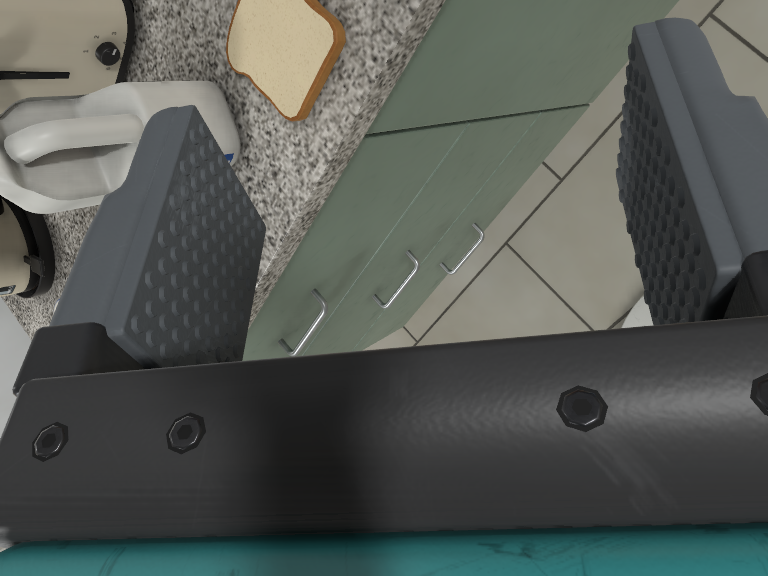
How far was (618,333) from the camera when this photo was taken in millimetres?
66

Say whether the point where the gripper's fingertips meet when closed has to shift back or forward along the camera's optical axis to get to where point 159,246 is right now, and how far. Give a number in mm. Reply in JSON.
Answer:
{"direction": "back", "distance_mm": 24}

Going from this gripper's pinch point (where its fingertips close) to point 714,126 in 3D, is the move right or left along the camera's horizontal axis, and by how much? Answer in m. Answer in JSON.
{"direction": "right", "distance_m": 0.039}

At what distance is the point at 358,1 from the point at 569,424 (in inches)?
20.09

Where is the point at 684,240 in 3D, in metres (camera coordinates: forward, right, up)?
(0.086, 0.042, 0.007)

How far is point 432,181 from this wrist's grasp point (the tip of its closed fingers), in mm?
760

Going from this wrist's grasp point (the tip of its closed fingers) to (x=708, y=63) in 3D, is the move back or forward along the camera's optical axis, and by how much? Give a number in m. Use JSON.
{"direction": "back", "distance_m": 0.033}

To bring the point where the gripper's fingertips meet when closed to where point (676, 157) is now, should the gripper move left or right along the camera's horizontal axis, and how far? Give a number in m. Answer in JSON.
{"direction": "right", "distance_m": 0.034}

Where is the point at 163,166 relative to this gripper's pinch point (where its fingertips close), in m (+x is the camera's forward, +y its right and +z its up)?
(-0.016, -0.046, -0.008)

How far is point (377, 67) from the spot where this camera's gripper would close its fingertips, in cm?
41.4

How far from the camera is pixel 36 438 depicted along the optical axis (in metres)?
0.075

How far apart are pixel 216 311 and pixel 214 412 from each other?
5.2cm

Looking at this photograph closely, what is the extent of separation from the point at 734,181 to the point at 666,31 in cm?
3.4

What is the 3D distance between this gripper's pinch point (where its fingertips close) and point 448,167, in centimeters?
76.7

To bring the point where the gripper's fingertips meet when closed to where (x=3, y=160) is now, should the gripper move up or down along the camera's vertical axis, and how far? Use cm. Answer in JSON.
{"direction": "up", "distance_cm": 7.0}

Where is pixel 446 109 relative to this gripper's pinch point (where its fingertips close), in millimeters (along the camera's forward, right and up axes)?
(588, 65, 176)

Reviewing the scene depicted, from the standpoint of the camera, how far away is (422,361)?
69 mm

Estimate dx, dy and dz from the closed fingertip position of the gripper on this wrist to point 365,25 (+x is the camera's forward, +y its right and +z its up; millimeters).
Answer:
(381, -22, 185)

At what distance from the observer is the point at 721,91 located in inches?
3.57

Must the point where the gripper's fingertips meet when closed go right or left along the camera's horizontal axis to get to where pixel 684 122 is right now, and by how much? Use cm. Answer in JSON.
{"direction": "right", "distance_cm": 3.6}
